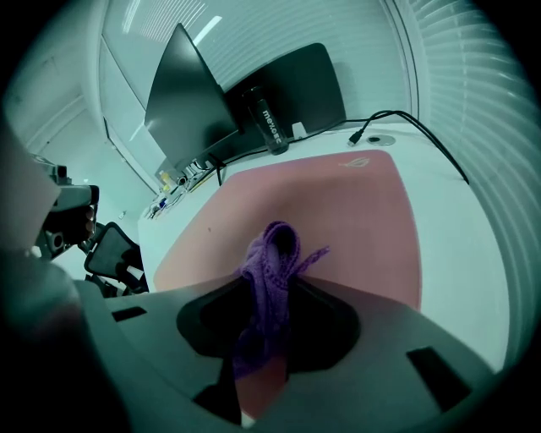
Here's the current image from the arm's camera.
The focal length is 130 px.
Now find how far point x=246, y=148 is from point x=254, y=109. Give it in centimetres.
Approximately 23.0 cm
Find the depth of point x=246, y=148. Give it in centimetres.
Approximately 51.2 cm
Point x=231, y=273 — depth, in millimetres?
Approximately 156 mm
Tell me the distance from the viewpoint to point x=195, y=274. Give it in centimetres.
Approximately 18.1 cm
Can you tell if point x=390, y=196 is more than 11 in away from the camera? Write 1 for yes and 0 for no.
0
